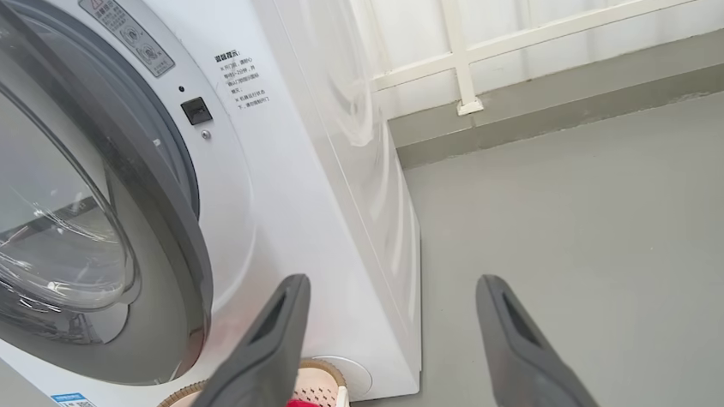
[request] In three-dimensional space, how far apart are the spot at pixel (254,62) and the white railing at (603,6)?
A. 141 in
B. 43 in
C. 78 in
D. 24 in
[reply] B
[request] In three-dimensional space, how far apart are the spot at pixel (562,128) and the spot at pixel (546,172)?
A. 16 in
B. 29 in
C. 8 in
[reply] C
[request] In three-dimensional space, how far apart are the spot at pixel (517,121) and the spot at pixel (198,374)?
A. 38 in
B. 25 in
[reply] A
